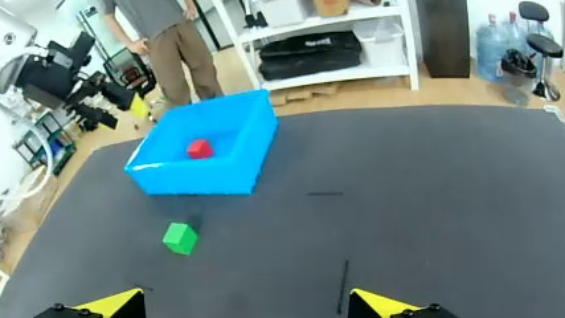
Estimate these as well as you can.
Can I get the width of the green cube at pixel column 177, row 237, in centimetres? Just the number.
4.5

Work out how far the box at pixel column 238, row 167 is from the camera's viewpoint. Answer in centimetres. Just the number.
36.2

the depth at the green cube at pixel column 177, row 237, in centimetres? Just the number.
35.2

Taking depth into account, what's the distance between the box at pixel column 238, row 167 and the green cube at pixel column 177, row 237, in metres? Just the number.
0.121

